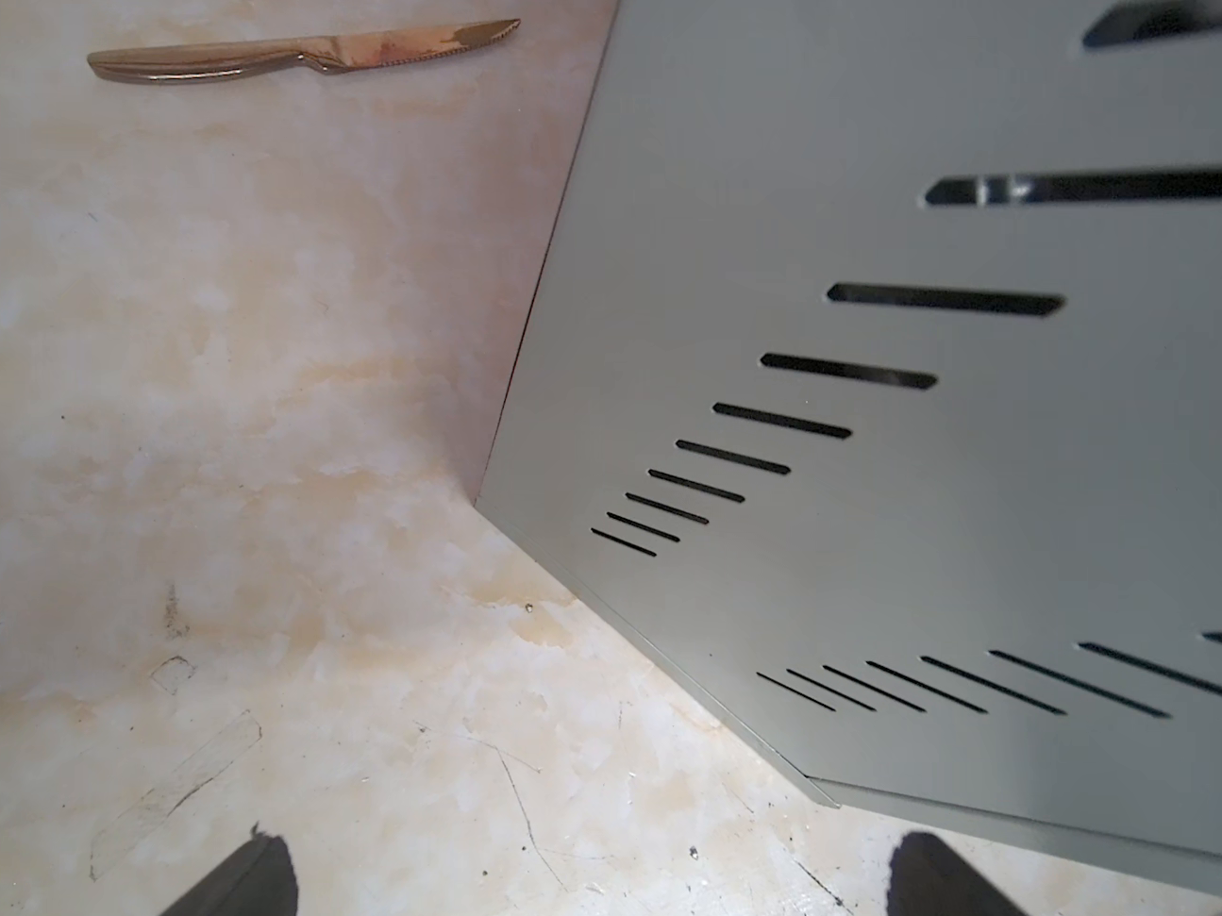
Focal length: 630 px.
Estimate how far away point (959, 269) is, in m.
0.08
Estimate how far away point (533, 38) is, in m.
0.37
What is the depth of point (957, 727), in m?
0.17
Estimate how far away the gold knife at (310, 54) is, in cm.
31.0
